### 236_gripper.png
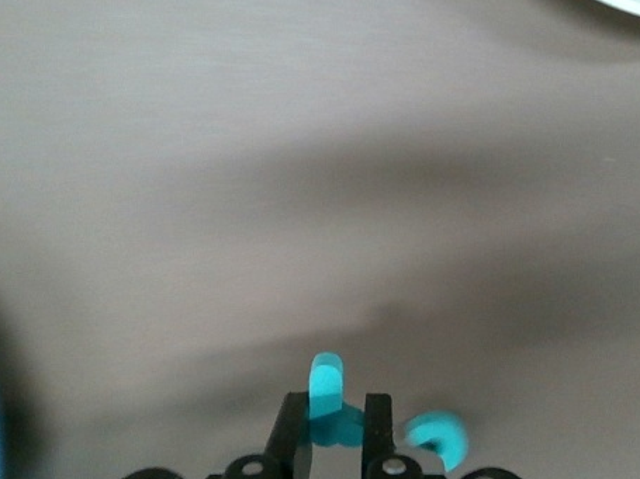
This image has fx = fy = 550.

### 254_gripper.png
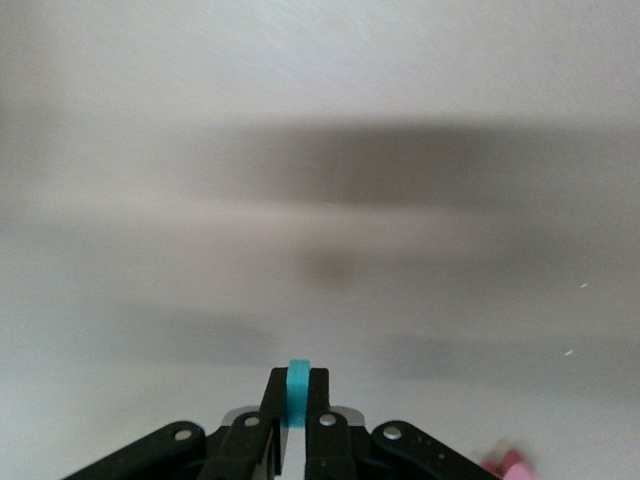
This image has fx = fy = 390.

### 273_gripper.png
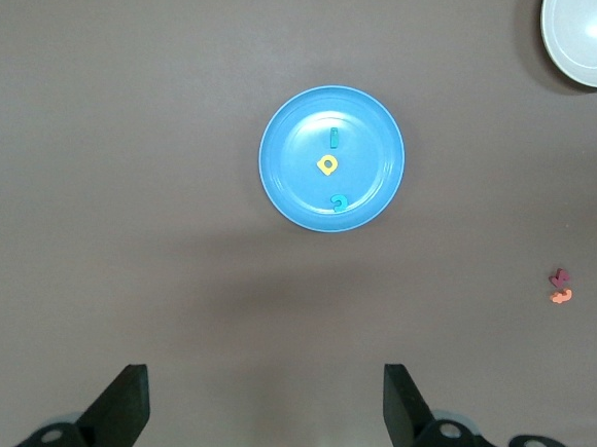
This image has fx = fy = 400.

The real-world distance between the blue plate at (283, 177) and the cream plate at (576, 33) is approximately 44.1 cm.
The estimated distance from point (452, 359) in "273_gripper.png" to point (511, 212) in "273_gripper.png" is 24.6 cm.
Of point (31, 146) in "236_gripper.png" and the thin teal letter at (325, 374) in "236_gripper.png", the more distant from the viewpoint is point (31, 146) in "236_gripper.png".
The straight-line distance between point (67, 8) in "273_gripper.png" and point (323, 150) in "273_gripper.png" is 38.0 cm.
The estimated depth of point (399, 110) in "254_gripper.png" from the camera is 14.2 cm.
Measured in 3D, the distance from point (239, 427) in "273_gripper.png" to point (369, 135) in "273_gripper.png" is 49.9 cm.
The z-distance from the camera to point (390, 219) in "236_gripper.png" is 20.5 cm.
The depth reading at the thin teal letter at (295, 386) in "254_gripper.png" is 14.3 cm.
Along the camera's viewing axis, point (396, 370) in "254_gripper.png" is 18.9 cm out.
